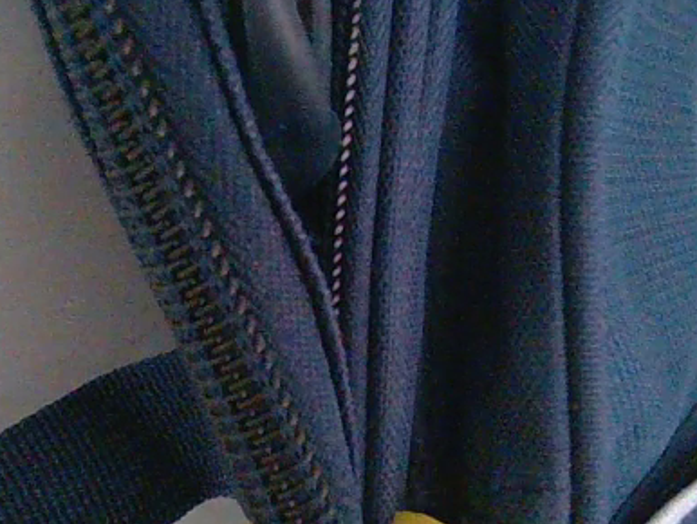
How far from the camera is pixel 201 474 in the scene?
100 millimetres

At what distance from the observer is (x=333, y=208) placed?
0.085m

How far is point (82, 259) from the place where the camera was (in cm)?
11.3

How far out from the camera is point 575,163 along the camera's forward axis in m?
0.111

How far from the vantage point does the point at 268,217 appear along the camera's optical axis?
0.218ft

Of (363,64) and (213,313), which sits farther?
(363,64)

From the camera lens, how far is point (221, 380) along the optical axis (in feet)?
0.204

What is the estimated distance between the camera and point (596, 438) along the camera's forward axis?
0.353ft

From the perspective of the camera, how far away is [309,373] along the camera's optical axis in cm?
6.8

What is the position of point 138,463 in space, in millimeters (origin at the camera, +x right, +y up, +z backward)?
(-29, -27, -95)

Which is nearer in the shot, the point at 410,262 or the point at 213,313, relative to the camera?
the point at 213,313

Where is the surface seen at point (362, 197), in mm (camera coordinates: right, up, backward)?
(2, 8, -85)

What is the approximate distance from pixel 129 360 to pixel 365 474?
5.4cm

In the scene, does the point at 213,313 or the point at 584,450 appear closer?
the point at 213,313

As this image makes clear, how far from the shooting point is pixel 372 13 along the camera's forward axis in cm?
8.4

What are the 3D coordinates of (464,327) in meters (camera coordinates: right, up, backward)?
(0.018, -0.010, -0.113)

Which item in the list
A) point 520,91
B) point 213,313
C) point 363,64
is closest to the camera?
point 213,313

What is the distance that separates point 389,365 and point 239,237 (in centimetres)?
3.2

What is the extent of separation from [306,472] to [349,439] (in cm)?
1.6

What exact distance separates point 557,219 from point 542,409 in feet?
0.095

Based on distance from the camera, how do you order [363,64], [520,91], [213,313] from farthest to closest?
[520,91], [363,64], [213,313]

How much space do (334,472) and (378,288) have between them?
2.7cm

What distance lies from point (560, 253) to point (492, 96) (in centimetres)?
2.8
